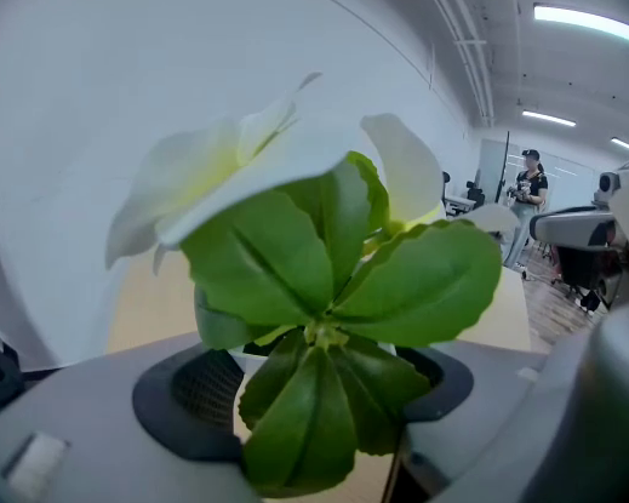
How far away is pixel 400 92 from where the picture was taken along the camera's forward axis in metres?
1.17

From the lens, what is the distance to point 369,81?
3.063 ft

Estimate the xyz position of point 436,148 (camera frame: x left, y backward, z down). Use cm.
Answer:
(-167.1, -201.2, -136.8)

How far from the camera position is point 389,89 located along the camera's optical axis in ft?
3.54

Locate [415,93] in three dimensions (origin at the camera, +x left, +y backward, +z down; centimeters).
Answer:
(-100.8, -131.3, -152.5)

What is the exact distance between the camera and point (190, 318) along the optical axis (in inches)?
9.81

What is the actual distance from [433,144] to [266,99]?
88.70 inches

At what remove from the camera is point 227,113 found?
1.888 feet

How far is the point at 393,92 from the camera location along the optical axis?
3.663 ft

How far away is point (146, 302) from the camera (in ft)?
0.83

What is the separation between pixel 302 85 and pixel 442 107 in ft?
8.04

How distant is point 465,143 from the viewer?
311.4 centimetres

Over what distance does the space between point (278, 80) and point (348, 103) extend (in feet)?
1.59

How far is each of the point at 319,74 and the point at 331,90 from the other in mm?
128

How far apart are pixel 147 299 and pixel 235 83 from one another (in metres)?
0.82

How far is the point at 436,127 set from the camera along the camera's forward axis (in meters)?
1.84

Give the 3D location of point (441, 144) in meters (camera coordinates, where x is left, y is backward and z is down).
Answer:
(-1.848, -2.098, -1.504)
